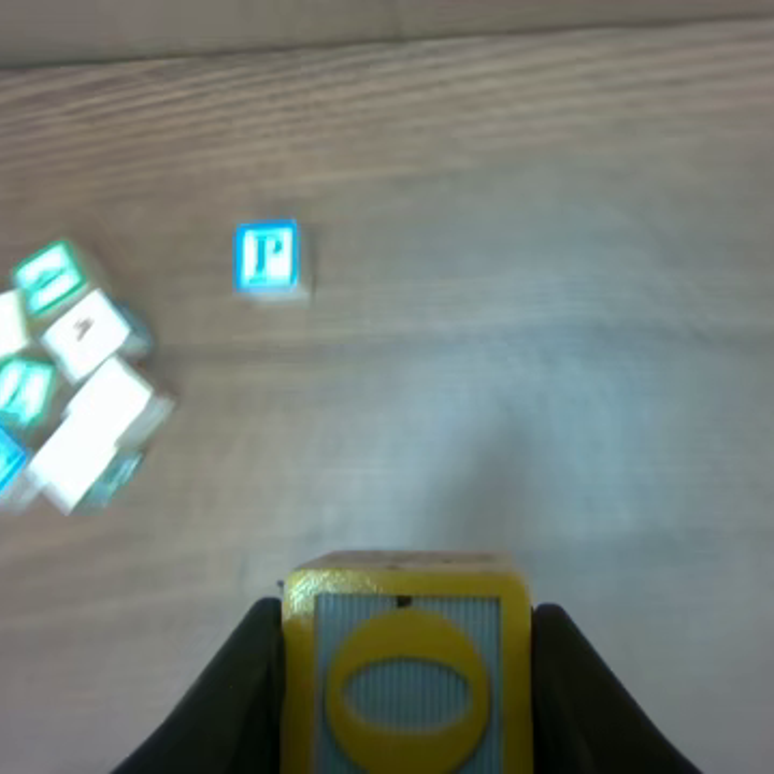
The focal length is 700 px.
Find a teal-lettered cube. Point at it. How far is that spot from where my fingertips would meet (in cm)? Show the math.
Where the fingertips would meet: pixel (431, 640), depth ≈ 9.5 cm
Teal-lettered cube: pixel (24, 383), depth ≈ 33.1 cm
Forward = object depth - fingertip depth = 33.1 - 9.5 = 23.6 cm
Right of the fingertips ≈ -19.4 cm
Down from the fingertips ≈ -3.5 cm
Distance = √(forward² + right² + down²) = √(23.6² + (-19.4)² + (-3.5)²) = 30.8 cm
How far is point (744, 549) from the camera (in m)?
0.317
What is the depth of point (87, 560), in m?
0.347
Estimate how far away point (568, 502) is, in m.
0.328
